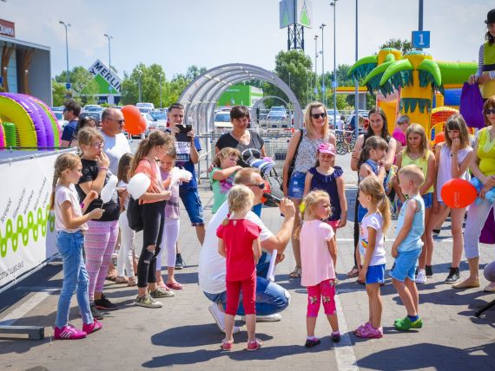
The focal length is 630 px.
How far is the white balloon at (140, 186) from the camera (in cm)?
597.7
